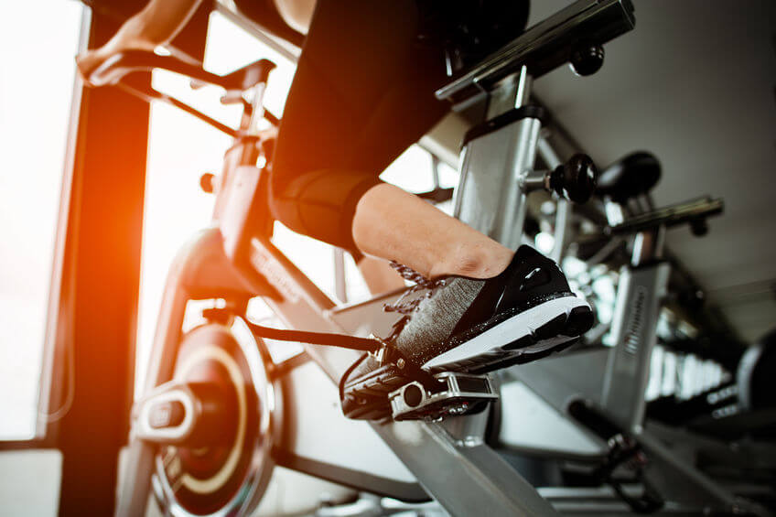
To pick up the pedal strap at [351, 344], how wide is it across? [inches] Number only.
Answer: 0.5
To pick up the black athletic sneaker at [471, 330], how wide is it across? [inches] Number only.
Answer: 3.7
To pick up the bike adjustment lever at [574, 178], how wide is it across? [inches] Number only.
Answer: 2.2
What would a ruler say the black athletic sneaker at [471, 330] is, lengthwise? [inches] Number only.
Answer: 9.1
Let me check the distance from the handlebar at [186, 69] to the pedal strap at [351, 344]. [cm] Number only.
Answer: 58.5
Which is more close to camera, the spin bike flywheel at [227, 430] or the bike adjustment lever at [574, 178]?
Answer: bike adjustment lever
